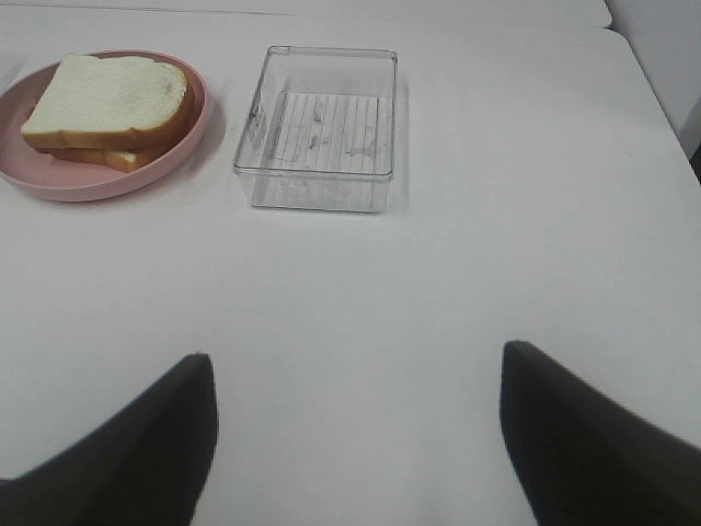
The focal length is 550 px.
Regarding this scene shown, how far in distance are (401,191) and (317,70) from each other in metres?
0.175

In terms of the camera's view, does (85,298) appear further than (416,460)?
Yes

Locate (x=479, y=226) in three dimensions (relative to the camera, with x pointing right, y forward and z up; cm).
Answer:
(11.0, 46.5, 1.4)

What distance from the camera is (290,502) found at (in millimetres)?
322

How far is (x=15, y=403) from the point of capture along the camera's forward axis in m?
0.361

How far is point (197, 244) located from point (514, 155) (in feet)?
0.996

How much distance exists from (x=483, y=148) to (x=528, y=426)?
454 mm

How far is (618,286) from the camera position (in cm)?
42.4

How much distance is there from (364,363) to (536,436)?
28.3 centimetres

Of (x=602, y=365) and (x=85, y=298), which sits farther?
(x=85, y=298)

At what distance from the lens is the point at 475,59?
2.065 ft

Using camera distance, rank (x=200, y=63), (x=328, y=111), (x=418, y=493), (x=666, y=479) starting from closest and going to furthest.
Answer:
1. (x=666, y=479)
2. (x=418, y=493)
3. (x=328, y=111)
4. (x=200, y=63)

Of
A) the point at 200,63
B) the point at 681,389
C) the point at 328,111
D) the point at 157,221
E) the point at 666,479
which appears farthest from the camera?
the point at 200,63

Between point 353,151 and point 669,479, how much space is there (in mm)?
474

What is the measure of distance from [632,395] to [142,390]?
325mm

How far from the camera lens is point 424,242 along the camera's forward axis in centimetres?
45.3

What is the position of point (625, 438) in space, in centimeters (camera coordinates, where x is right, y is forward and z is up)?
(4.0, 7.9, -2.8)

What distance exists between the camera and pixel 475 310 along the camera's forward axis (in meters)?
0.409

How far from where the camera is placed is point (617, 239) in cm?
45.6

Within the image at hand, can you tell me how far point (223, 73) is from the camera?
0.606 metres

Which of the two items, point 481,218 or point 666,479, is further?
point 481,218

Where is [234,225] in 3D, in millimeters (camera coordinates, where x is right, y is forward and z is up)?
(-98, 465, 15)

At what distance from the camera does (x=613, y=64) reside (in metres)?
0.624
